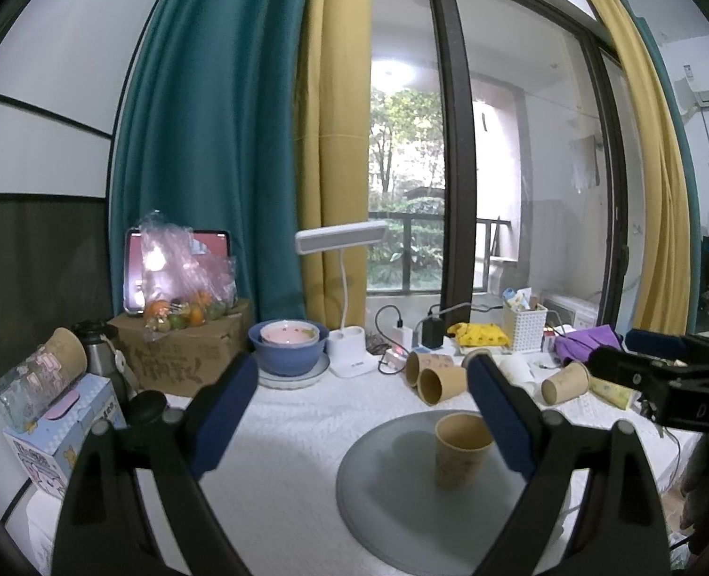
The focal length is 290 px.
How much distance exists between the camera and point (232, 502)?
240 mm

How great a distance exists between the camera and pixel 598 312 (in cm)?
93.8

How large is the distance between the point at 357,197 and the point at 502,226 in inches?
18.74

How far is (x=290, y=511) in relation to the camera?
244 millimetres

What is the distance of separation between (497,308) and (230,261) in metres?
0.661

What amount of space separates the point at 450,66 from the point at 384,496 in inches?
37.32

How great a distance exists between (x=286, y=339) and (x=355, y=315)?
0.163 meters

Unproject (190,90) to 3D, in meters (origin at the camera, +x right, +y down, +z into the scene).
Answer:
(-0.360, -0.425, 0.439)

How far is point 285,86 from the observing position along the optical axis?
1.415 ft

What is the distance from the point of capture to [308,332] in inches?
23.64

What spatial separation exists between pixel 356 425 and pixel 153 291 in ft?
1.426

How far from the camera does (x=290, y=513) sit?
9.48 inches

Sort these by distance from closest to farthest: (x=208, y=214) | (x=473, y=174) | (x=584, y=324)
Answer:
(x=208, y=214) → (x=473, y=174) → (x=584, y=324)

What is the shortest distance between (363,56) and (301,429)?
0.706 m

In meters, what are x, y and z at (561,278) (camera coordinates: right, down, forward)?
(0.763, -0.028, 0.863)

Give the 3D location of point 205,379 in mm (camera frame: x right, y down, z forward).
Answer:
(-254, 156, 426)

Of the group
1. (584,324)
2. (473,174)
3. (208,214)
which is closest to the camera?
(208,214)

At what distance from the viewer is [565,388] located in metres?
0.385

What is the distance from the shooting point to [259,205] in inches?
21.90

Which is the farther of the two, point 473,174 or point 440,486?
point 473,174

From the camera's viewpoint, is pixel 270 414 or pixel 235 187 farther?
pixel 235 187

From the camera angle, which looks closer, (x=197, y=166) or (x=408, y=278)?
(x=197, y=166)

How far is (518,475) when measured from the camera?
0.270m
